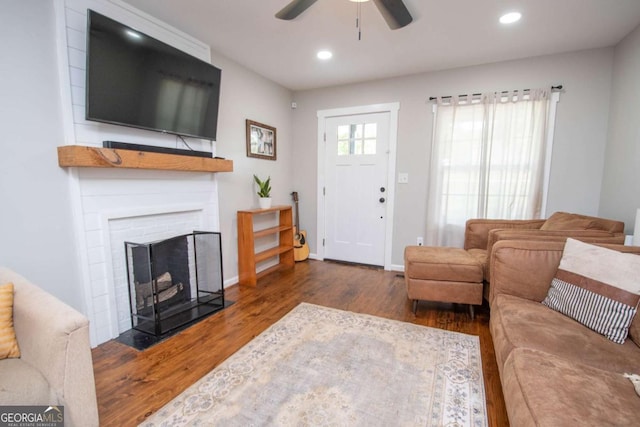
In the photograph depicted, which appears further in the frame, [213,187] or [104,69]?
[213,187]

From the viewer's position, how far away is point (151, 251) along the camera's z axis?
211 centimetres

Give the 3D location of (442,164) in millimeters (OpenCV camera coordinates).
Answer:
(1444, -578, 3434)

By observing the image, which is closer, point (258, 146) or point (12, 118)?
point (12, 118)

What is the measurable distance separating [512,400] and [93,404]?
1693 mm

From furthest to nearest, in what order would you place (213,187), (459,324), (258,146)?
(258,146) → (213,187) → (459,324)

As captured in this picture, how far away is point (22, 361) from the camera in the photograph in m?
1.23

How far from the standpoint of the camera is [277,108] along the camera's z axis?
3943 mm

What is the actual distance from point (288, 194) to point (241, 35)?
2176mm

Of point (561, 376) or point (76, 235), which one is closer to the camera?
point (561, 376)

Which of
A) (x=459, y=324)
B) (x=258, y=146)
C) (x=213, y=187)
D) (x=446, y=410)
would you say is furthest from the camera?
(x=258, y=146)

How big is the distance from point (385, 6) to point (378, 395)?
2225mm

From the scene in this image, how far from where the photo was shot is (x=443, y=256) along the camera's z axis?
8.52 feet

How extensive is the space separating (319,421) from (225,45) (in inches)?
122

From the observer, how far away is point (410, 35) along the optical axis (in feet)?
8.42

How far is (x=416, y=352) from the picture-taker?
198cm

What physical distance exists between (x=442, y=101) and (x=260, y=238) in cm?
275

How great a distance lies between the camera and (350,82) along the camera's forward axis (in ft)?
12.6

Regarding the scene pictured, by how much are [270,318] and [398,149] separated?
2522mm

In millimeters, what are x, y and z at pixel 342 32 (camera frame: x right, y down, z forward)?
(194, -1563, 2516)

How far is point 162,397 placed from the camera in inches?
62.0

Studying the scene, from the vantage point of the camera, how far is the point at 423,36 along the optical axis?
2580 mm

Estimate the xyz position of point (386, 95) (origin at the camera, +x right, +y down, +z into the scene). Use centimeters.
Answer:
(84, -150, 370)
